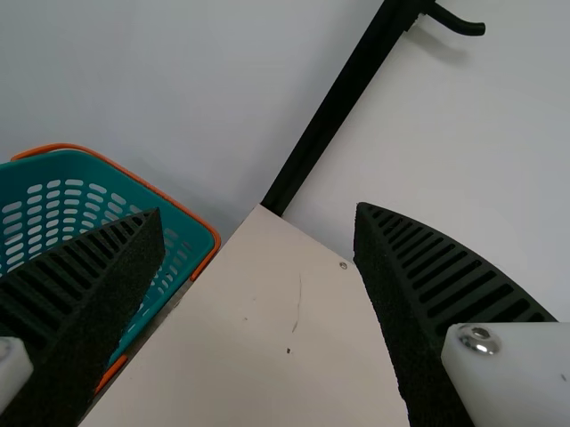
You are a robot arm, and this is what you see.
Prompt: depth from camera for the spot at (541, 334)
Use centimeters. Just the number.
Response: 6.5

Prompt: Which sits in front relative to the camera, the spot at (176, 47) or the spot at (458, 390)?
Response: spot at (458, 390)

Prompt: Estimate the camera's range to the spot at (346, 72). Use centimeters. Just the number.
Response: 46.3

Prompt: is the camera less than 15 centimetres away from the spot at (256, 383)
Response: No.

